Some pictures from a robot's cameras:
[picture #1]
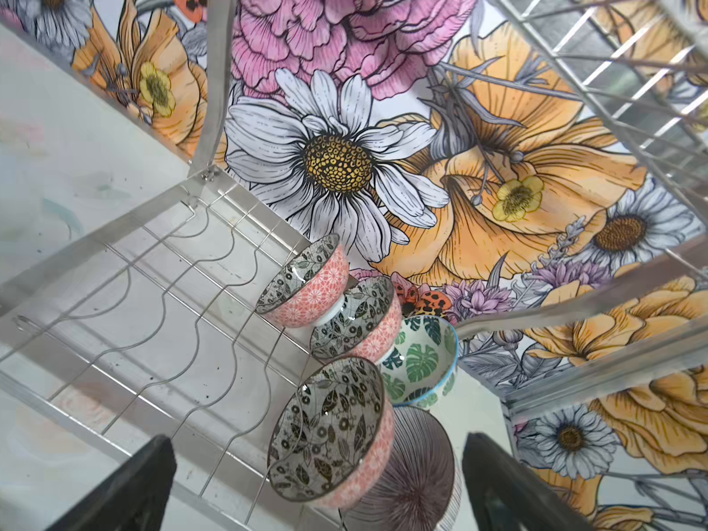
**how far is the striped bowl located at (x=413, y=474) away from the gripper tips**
Something like 23.7 cm.

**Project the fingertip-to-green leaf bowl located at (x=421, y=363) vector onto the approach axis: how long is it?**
22.9 cm.

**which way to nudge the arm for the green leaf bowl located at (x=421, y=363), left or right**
Right, no doubt.

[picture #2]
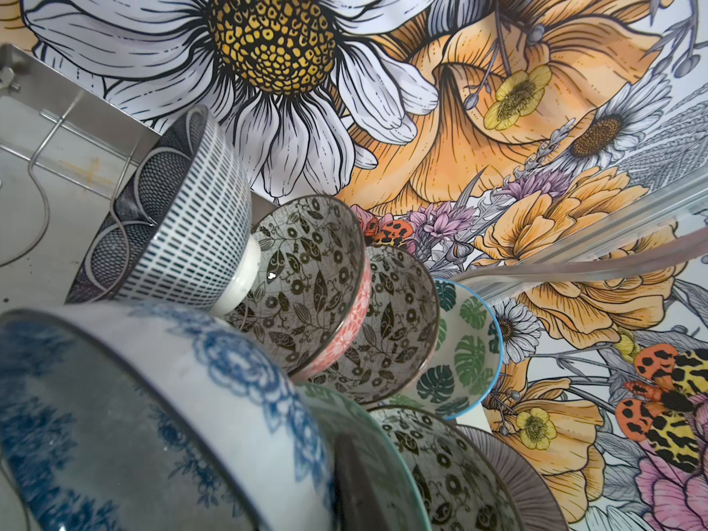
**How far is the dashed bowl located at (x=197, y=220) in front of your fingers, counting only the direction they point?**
Around 3.7 cm to go.

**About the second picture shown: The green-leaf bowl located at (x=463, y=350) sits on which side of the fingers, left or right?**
I'd say right.

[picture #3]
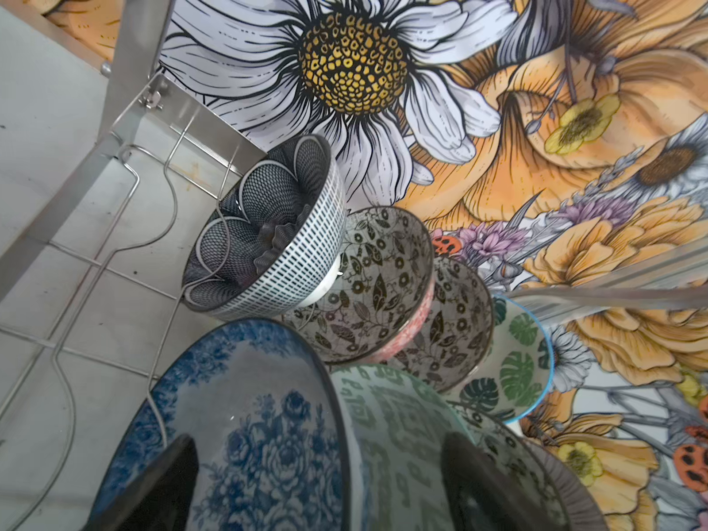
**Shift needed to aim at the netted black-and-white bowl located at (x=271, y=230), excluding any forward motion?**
Just 3.1 cm left and 2.4 cm up.

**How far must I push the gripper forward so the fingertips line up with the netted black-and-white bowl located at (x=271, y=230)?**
Looks like 13.9 cm.

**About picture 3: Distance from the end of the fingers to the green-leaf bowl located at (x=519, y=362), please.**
About 26.7 cm straight-line.

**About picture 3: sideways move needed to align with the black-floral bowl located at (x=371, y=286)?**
4.7 cm right, more or less.

